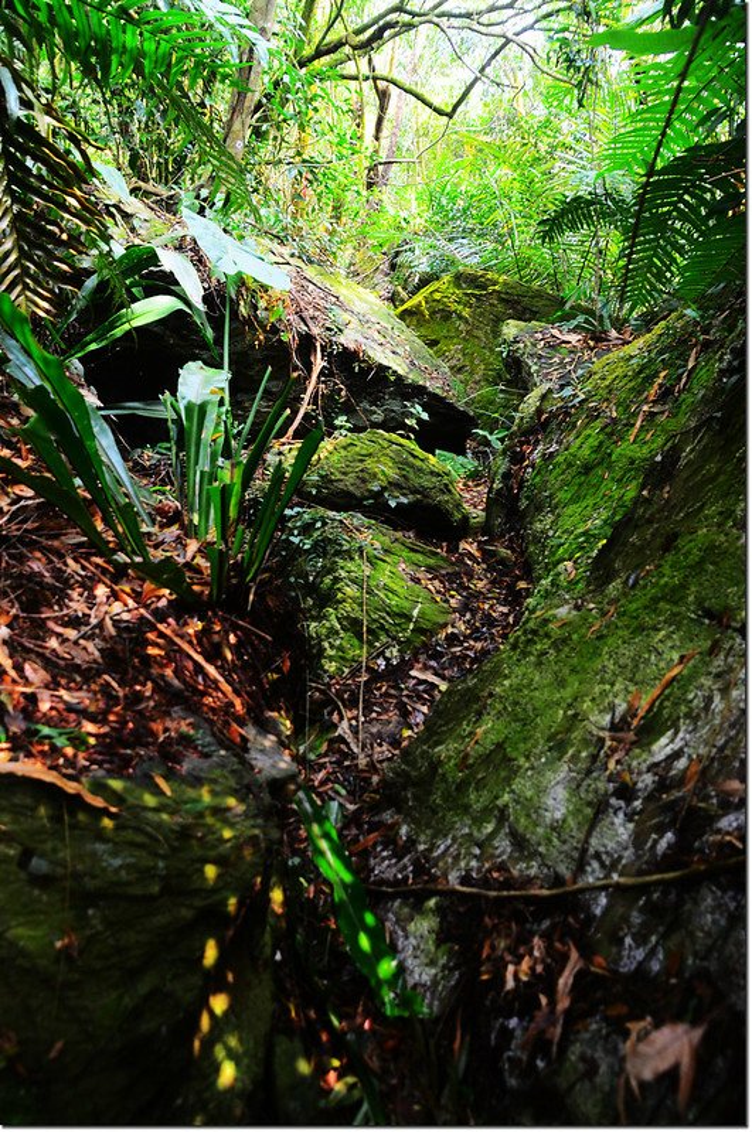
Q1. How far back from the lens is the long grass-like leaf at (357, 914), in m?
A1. 1.419 m

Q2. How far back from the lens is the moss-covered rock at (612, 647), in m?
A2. 1.670 m

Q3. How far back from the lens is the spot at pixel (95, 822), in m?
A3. 1.364 m

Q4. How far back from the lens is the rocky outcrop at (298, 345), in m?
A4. 3.860 m

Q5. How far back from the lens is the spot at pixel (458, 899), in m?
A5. 1.461 m

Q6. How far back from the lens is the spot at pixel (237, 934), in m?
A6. 1.408 m

